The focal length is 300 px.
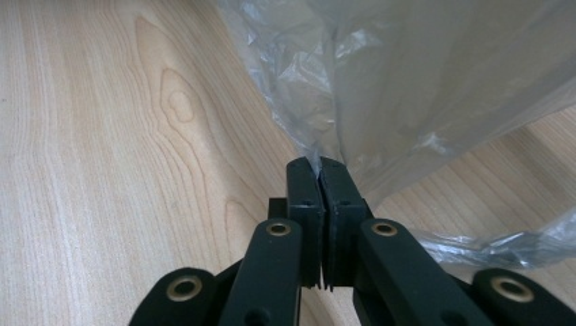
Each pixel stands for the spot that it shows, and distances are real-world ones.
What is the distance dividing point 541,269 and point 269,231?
10.3 cm

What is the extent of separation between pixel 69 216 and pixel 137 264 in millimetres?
45

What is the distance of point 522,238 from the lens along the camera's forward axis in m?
0.112

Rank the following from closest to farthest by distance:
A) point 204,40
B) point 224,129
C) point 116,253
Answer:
point 116,253, point 224,129, point 204,40

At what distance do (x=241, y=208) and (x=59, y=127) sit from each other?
0.393ft

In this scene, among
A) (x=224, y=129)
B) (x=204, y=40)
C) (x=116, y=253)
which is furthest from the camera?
(x=204, y=40)

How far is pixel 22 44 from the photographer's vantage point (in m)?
0.199

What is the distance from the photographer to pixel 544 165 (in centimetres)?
14.6

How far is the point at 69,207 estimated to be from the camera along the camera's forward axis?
0.480 ft

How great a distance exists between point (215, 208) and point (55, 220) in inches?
3.13

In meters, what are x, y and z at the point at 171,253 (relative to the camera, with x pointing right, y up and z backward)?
(-0.053, -0.041, -0.134)

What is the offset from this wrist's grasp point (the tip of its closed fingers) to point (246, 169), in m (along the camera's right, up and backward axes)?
(-0.030, 0.003, -0.039)

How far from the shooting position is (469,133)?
0.502 ft

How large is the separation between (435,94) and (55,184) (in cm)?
21.2

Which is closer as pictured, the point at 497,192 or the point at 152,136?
the point at 497,192

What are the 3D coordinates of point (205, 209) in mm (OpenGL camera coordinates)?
(-39, -23, -142)

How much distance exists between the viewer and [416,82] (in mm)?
170

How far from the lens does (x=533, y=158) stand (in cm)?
14.8

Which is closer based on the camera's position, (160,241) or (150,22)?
(160,241)

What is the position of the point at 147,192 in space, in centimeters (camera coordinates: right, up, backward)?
(-7.0, -1.5, -14.8)

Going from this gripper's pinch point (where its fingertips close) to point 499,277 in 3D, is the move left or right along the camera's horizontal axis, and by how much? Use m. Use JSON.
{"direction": "right", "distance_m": 0.032}

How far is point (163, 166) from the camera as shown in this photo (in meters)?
0.154

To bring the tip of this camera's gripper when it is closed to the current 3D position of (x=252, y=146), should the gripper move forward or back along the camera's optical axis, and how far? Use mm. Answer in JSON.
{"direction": "forward", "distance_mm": 45}

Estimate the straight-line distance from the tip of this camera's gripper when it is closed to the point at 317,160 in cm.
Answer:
0.8

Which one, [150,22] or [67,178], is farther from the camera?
[150,22]

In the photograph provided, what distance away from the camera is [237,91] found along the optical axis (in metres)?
0.173

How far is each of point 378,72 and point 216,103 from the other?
3.74 inches
